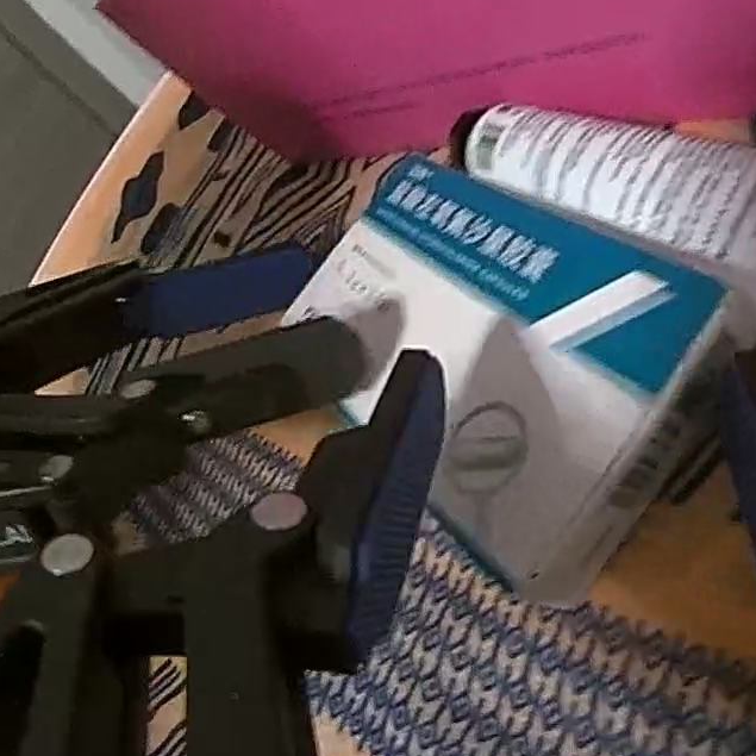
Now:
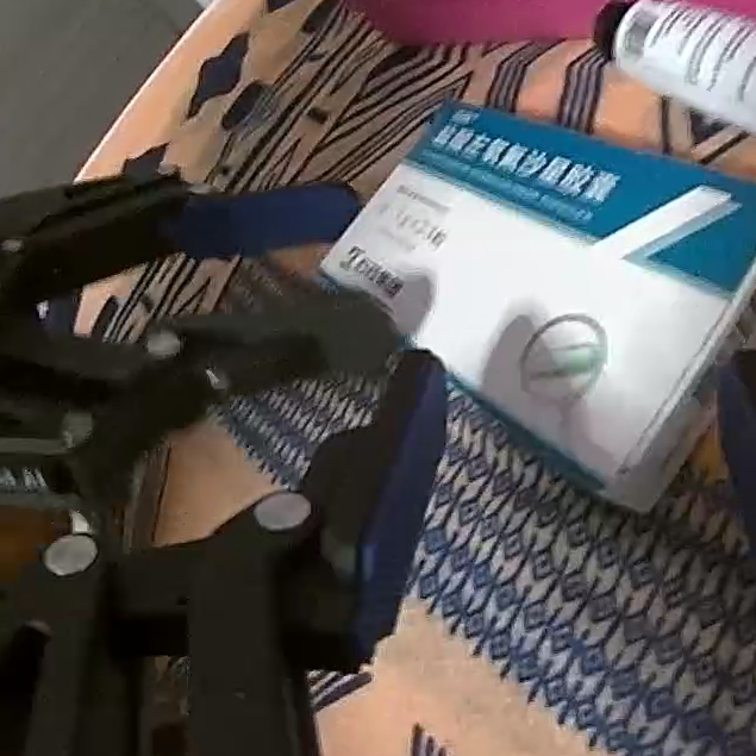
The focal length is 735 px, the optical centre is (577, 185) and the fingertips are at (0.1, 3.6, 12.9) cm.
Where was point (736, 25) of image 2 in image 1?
[580, 129]
